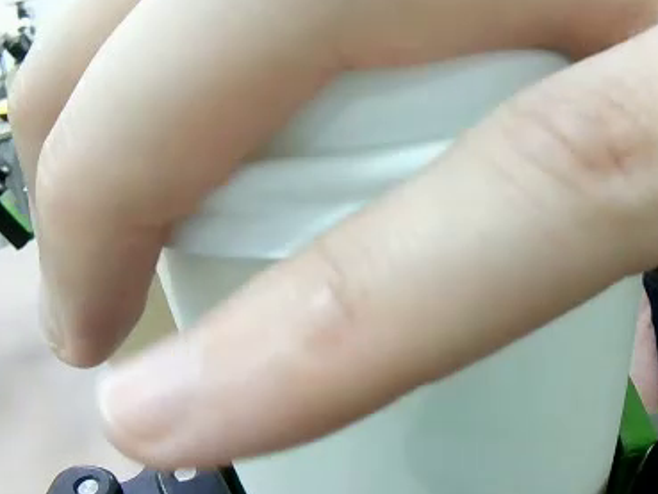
> What distance separates the point at (525, 213) from the camera?
5.6 centimeters
> Quick sanity check: the point at (501, 13) more than 4 centimeters out from the camera?
Yep
> Quick one: depth of the point at (402, 275)?
6.0 centimeters
> depth of the point at (270, 56)
6.4 centimeters
> What is the depth value of the point at (102, 216)?
7.3 centimeters
> What distance is the point at (293, 159) from the camera at?
7.2 centimeters
